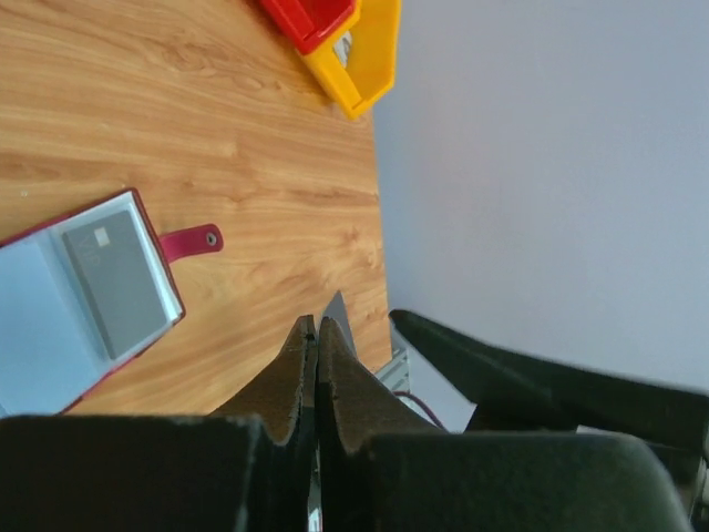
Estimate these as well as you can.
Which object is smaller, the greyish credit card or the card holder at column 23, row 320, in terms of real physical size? greyish credit card
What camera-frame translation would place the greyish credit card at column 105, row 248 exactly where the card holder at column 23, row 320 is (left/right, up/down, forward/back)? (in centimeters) left 2, down 4 and back 5
